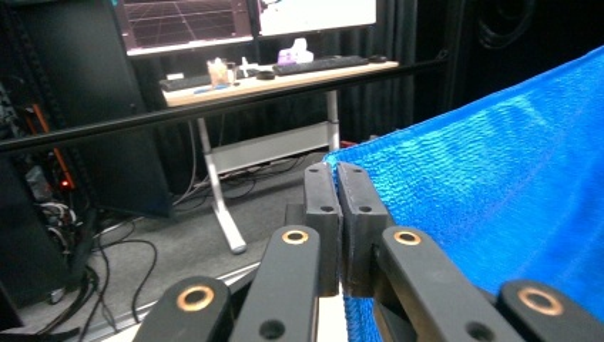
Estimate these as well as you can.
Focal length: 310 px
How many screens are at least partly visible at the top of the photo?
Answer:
Two screens
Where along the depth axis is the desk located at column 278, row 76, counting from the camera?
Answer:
Around 4 ft
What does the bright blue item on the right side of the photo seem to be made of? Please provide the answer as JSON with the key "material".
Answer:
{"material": "fabric"}
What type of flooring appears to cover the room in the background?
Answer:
Grey carpet
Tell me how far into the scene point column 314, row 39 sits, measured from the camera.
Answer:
Around 6 ft
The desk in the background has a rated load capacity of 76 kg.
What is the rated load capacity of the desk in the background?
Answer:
76 kg
